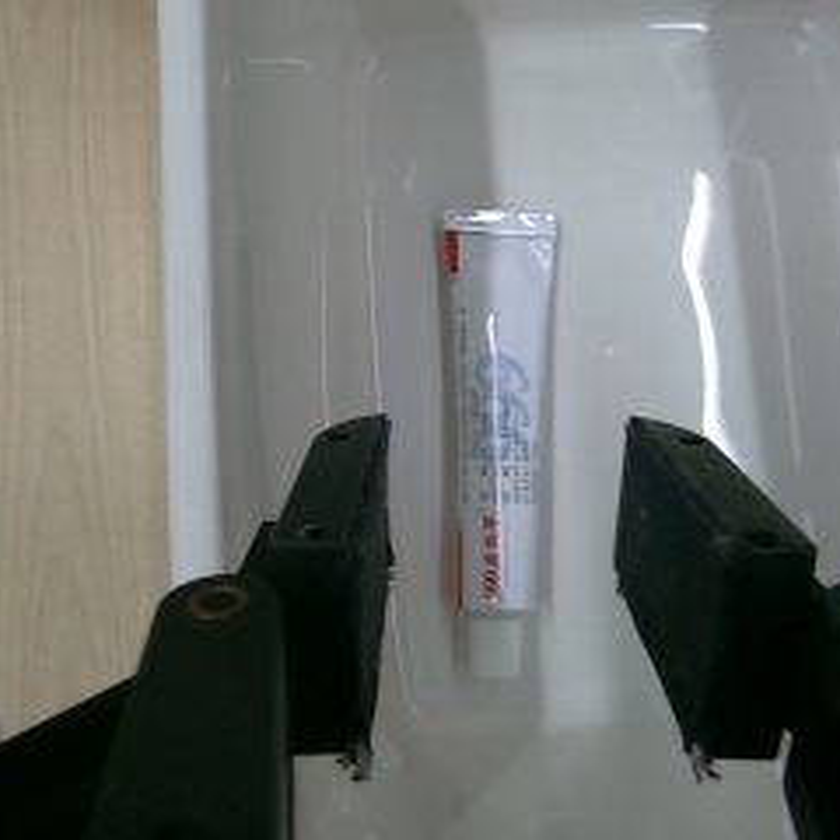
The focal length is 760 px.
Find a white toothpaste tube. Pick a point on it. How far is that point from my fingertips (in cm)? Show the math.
Where the fingertips would meet: pixel (489, 464), depth ≈ 11.2 cm
White toothpaste tube: pixel (498, 404), depth ≈ 22.1 cm
Forward = object depth - fingertip depth = 22.1 - 11.2 = 10.9 cm
Right of the fingertips ≈ 1.1 cm
Down from the fingertips ≈ -1.1 cm
Straight-line distance = √(forward² + right² + down²) = √(10.9² + 1.1² + (-1.1)²) = 11.0 cm
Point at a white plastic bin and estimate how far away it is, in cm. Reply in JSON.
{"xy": [827, 264], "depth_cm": 23.8}
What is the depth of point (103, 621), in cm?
23.3
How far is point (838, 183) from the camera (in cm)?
24.1
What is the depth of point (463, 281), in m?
0.231
